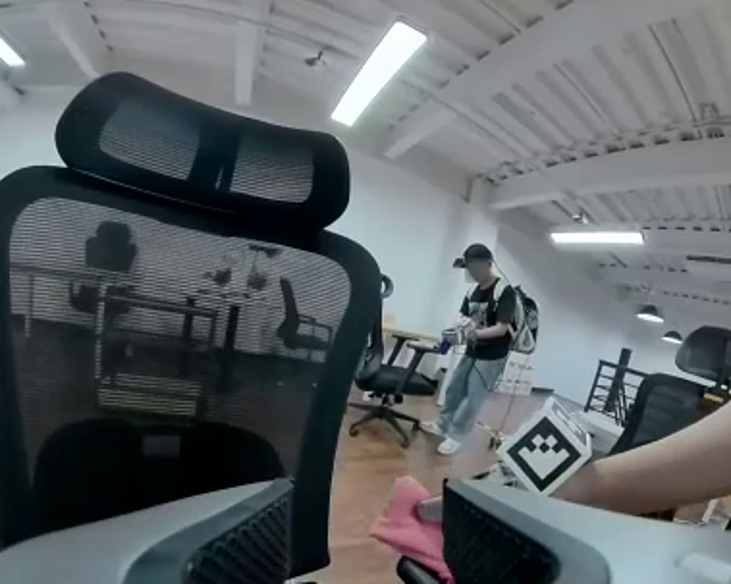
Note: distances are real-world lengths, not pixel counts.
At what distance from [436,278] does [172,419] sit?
3.786 metres

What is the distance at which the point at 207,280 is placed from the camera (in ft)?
1.043

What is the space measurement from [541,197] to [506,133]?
91.7 centimetres

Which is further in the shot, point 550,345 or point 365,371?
point 550,345

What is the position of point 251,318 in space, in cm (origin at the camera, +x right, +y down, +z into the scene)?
(-13.7, 3.0, 33.6)

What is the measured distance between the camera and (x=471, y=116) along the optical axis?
2666 millimetres

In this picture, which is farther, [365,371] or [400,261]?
[400,261]

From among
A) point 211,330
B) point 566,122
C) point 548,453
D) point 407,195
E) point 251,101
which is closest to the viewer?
point 548,453

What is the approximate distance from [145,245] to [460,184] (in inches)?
163.29

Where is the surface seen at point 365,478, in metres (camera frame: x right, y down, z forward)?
(-0.002, 0.994, 1.351)

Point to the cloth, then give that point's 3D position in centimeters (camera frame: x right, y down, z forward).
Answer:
[407, 527], at (4.9, 26.7, 26.5)

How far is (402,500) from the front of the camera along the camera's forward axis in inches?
11.29

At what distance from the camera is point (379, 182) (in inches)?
135.01

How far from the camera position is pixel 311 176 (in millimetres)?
367

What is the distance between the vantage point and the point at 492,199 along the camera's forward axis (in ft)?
12.666

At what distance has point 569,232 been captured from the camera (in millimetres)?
3347

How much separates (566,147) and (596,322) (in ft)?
14.827

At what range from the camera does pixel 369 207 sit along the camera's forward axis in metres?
3.414
